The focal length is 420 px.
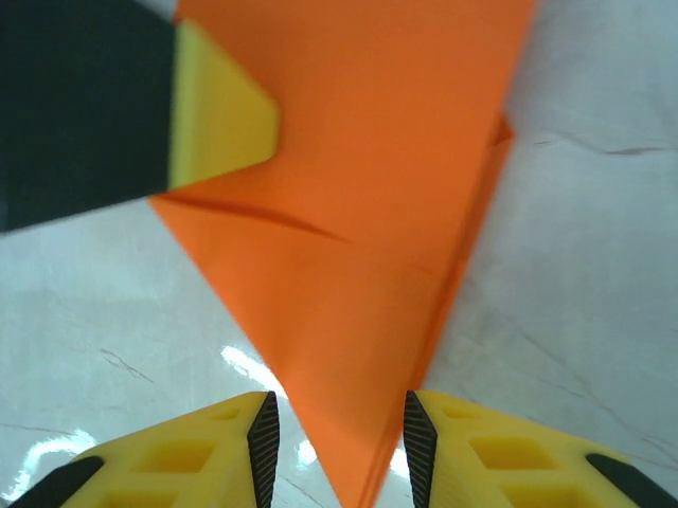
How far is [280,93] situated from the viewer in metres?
0.125

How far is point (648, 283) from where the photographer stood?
113mm

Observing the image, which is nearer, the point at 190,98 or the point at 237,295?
the point at 190,98

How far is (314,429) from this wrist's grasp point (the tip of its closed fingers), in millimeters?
50

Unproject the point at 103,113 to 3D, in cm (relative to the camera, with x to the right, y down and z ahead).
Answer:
(-4.7, -2.9, 8.4)

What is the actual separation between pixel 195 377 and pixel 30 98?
116 millimetres

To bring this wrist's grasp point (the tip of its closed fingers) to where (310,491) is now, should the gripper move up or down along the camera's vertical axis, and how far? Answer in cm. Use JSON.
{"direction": "down", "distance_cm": 4.7}

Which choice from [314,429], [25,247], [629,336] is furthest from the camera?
[25,247]

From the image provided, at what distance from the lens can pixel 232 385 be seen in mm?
158

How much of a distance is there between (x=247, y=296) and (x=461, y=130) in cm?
8.2

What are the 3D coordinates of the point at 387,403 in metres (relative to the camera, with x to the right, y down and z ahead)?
(0.017, 0.046, 0.130)

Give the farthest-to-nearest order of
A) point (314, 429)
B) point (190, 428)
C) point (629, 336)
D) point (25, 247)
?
1. point (25, 247)
2. point (314, 429)
3. point (629, 336)
4. point (190, 428)

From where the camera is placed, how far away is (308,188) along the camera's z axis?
0.419 feet

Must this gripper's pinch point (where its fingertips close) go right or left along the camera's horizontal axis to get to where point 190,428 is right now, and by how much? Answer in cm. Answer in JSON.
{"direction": "left", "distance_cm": 2.7}

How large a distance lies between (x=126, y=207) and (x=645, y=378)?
0.651ft

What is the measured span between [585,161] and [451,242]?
4.5 centimetres

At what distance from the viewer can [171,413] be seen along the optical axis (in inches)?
6.60

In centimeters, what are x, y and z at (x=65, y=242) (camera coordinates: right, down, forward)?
(-12.8, -0.6, 19.7)

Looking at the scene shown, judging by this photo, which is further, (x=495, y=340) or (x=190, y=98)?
(x=495, y=340)

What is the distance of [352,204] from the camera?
0.127 m

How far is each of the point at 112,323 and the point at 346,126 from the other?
136mm

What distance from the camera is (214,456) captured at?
64 millimetres

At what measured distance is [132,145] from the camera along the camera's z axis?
0.087 meters

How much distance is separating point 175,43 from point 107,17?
1.3cm

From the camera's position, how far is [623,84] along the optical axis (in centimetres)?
11.8

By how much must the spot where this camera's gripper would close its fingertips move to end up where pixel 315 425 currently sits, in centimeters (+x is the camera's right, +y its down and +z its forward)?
(-0.8, 2.1, 4.4)
